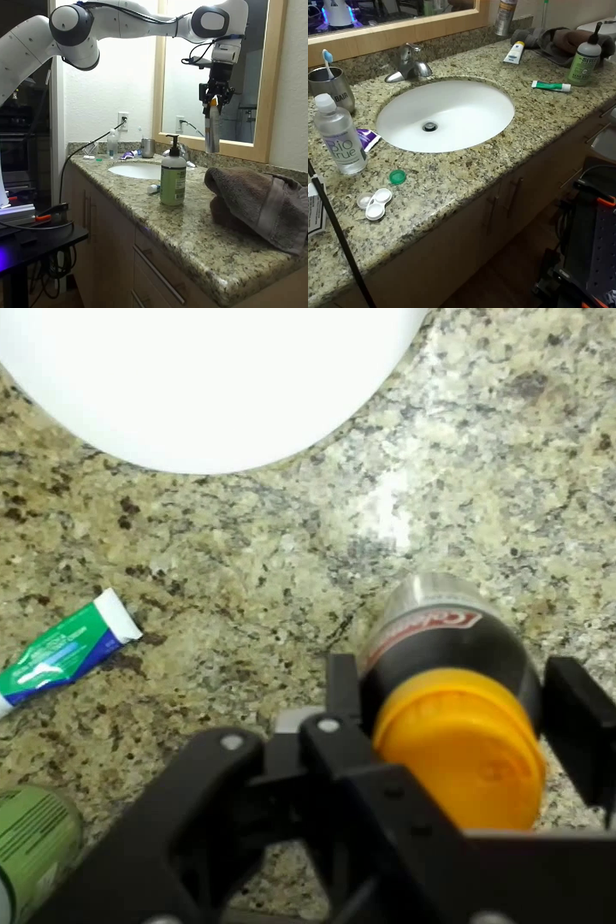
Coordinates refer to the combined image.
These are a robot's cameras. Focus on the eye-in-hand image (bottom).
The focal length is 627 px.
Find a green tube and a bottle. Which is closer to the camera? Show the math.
Green tube: at (52, 660), depth: about 39.8 cm
Bottle: at (446, 650), depth: about 15.0 cm
Comparison: 15.0 < 39.8
Answer: bottle
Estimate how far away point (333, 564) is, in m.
0.41
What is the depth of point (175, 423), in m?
0.40
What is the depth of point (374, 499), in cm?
40.3
